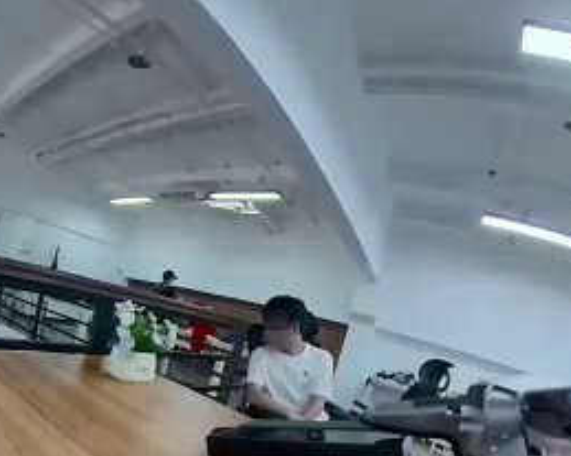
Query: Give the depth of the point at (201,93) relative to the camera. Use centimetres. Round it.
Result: 383 cm
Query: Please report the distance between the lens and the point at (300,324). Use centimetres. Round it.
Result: 162 cm
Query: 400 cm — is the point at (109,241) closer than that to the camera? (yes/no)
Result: no
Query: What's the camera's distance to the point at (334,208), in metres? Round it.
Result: 3.00 m
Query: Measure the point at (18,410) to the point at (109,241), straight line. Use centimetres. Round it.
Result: 578 cm
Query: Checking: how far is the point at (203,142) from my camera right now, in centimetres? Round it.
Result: 470 cm
